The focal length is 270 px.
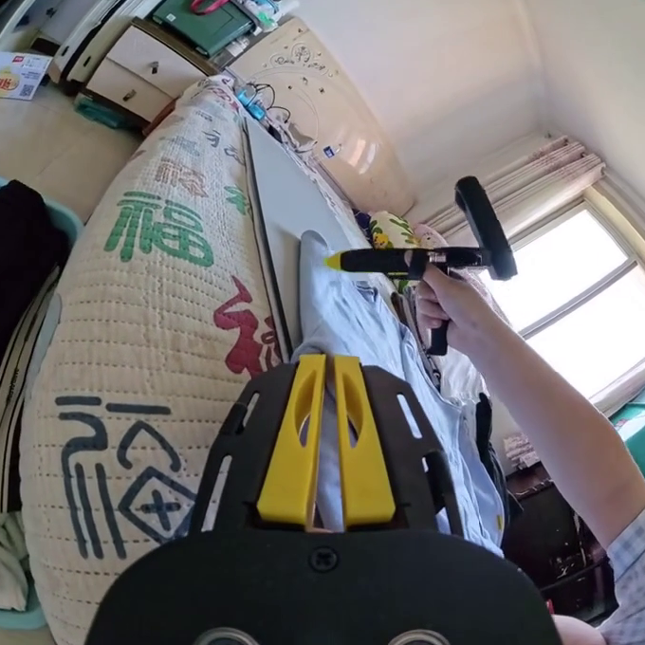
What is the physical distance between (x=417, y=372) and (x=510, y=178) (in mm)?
2491

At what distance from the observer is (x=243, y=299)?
23.2cm

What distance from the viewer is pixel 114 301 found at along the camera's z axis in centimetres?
13.5

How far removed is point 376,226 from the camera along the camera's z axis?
1.853 metres

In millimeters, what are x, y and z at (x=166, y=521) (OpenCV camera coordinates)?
(-73, 87, 87)

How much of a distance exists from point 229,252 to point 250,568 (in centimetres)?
26.7

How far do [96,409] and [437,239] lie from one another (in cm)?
206.8

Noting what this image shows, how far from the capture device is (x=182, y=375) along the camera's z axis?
0.473 feet

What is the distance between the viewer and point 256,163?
0.528 meters

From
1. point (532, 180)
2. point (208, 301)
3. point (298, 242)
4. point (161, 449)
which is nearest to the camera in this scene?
point (161, 449)

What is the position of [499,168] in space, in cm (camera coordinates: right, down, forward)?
(166.8, -153.6, 200.1)

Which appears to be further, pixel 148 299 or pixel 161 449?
pixel 148 299

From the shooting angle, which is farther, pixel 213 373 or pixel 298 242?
pixel 298 242

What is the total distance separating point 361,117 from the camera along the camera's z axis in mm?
1715

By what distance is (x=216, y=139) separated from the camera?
471 mm

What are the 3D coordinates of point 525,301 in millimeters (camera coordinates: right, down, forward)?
(1730, -226, 1878)

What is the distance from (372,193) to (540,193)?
1558mm

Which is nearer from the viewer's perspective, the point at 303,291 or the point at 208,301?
the point at 208,301

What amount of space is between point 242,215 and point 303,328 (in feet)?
0.639

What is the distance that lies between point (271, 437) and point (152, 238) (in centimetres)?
19.4

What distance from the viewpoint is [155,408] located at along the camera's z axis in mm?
119

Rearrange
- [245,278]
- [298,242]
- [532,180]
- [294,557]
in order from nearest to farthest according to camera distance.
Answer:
[294,557], [245,278], [298,242], [532,180]

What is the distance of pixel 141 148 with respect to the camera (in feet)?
0.989
